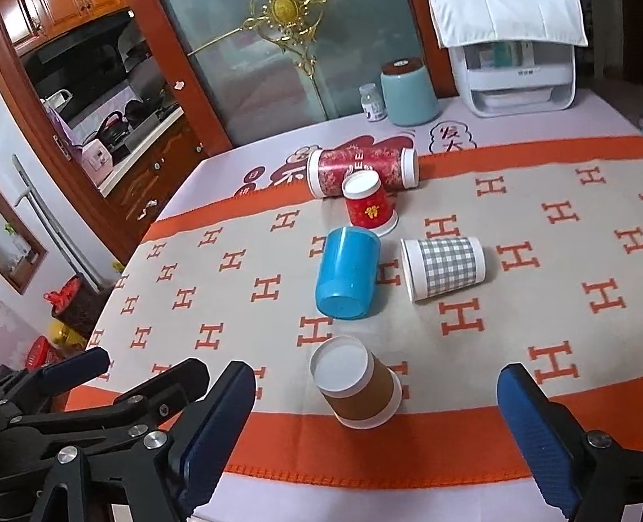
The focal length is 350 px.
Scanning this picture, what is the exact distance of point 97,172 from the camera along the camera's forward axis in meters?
1.557

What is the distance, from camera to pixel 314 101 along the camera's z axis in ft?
3.175

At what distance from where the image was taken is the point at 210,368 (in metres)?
0.480

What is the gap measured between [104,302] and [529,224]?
1933mm

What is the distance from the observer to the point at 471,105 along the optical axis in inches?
26.50

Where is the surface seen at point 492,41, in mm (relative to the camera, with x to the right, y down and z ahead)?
(310, -435, 515)

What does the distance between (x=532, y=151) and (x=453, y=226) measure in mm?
258

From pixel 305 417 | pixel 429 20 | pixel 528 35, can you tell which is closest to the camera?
pixel 305 417

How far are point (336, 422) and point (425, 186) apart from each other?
1.356 ft

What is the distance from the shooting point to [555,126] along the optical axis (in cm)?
57.7

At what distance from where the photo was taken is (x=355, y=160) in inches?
22.42

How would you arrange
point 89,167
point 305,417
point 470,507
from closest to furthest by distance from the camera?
point 470,507 < point 305,417 < point 89,167

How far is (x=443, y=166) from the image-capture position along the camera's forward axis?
1.964ft

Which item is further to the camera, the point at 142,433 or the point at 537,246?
the point at 537,246

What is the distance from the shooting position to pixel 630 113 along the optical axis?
5.645 feet

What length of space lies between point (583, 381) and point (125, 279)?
92.8cm

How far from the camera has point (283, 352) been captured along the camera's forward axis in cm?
45.0

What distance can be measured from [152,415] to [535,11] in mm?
810

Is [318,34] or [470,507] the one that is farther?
[318,34]

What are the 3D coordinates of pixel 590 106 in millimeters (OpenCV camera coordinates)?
(629, -394, 592)

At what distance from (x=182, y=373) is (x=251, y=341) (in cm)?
33.4

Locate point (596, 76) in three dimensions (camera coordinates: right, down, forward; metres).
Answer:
(2.651, -1.954, 2.299)

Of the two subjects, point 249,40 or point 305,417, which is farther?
point 249,40
